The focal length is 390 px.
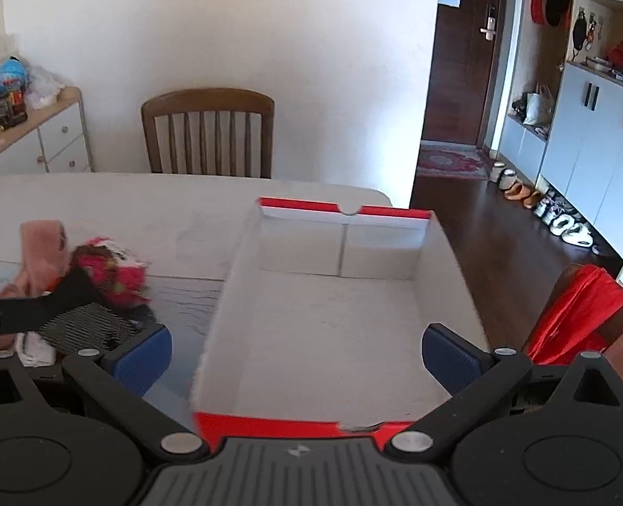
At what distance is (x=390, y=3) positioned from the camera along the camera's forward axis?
3.511 ft

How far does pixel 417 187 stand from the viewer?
2.347 m

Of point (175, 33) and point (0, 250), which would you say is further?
point (175, 33)

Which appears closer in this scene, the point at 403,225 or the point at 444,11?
the point at 403,225

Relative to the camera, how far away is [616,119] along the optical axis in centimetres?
146.2

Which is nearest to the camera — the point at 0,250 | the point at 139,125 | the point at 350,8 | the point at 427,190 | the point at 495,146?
the point at 0,250

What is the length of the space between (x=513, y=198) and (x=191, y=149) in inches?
79.46

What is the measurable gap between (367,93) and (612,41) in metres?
1.888

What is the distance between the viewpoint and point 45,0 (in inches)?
37.88

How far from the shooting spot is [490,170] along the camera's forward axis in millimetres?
2610

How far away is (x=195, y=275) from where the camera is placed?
1.592 feet

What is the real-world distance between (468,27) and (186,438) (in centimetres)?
315.9

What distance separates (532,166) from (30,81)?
285.4cm

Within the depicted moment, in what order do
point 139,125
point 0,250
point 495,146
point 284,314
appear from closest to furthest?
point 284,314 < point 0,250 < point 139,125 < point 495,146

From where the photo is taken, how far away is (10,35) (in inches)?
39.54

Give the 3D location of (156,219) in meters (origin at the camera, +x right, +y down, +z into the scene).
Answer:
(-0.242, -0.051, 0.583)

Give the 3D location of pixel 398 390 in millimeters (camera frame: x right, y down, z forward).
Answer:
(84, 133, 357)

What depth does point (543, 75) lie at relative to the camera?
2.351 m

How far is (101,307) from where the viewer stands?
1.124 feet

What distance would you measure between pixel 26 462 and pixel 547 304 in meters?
0.680

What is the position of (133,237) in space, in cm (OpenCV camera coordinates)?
(-26.4, -2.1, 54.2)

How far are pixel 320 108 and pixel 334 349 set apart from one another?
1.065 m
